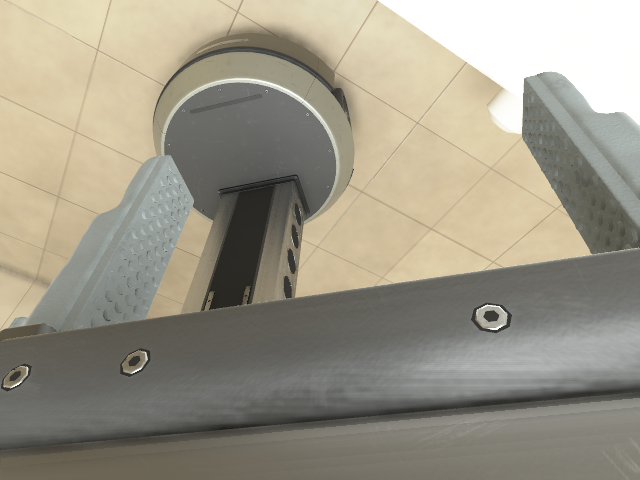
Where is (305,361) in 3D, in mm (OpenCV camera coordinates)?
(-2, 16, 61)

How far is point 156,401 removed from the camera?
6.2 centimetres

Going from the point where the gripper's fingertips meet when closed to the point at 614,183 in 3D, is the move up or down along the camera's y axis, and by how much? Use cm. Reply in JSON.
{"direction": "down", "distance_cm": 1.9}

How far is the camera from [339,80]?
133.5cm

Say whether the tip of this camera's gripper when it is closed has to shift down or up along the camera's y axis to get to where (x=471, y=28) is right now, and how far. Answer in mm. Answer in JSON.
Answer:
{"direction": "up", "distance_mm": 180}

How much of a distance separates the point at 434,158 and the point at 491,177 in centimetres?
20.7

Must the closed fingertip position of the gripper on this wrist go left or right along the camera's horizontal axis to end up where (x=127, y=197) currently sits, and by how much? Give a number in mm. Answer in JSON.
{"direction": "left", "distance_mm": 64}

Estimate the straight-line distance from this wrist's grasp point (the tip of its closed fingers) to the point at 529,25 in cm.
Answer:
41.0

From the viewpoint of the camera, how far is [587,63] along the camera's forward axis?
47.9 centimetres

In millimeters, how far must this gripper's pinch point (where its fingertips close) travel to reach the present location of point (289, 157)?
1086

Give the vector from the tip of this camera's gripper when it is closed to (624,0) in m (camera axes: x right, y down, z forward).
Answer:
(0.282, -0.197, 0.290)

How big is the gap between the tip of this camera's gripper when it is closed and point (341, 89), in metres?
1.203

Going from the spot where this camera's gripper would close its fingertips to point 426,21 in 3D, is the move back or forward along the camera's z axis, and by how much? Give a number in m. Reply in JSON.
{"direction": "forward", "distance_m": 0.310}

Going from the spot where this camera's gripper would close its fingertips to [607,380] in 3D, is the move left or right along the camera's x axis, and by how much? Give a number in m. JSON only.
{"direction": "right", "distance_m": 0.024}

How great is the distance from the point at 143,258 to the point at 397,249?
5.422ft

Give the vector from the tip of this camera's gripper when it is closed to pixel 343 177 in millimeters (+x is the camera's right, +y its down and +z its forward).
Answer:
(58, -142, 1128)

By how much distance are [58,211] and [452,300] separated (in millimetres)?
1910

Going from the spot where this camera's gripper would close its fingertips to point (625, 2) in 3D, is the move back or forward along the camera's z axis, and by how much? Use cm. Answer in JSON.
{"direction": "forward", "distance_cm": 29.1}

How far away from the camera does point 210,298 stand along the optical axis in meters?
0.967

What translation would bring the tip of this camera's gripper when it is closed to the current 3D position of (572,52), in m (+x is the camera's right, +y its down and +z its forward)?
(0.251, -0.161, 0.323)
